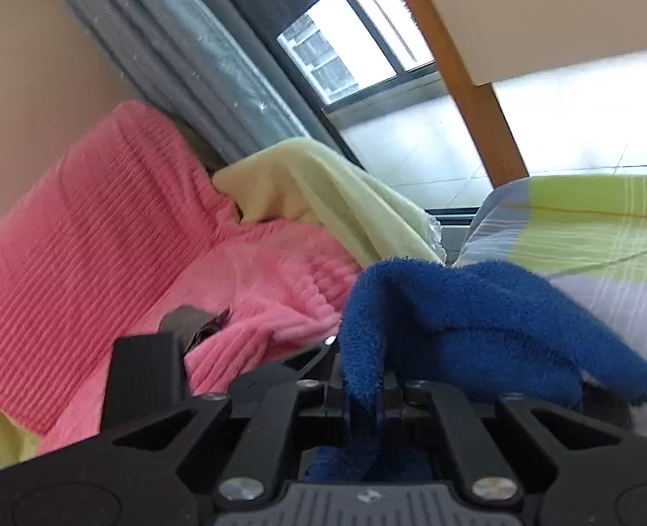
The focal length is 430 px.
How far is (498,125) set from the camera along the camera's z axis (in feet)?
1.37

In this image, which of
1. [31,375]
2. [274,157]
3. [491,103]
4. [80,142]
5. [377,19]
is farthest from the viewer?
[377,19]

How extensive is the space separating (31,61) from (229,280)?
3.186 ft

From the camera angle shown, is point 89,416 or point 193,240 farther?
point 193,240

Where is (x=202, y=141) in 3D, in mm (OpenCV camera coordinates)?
(-326, -319, 1090)

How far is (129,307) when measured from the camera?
3.328 ft

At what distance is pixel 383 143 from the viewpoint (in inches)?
104.03

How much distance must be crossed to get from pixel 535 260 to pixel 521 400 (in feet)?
1.04

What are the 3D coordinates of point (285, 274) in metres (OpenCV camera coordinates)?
(-0.062, 0.018, 0.691)

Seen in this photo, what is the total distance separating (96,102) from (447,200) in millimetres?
1323

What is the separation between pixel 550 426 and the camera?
0.238ft

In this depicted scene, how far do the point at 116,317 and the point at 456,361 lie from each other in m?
1.05

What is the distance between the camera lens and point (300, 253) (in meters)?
0.71

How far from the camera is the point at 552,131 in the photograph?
5.075 feet

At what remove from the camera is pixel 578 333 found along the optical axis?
117 mm

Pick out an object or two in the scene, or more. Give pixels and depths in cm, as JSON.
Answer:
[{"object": "pale yellow cloth", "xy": [331, 190], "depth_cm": 67.2}, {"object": "pink blanket", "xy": [106, 249], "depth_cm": 98.5}, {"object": "blue cloth", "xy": [464, 318], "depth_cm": 12.4}]

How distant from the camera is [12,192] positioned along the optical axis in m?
1.00

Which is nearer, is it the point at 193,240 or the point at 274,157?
the point at 274,157
